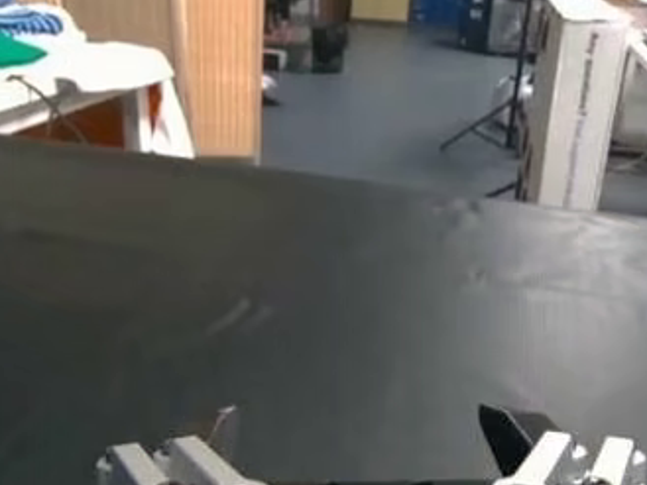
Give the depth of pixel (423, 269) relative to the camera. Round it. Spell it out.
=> forty-six centimetres
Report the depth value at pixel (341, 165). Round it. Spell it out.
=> three hundred thirteen centimetres
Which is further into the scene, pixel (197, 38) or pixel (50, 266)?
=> pixel (197, 38)
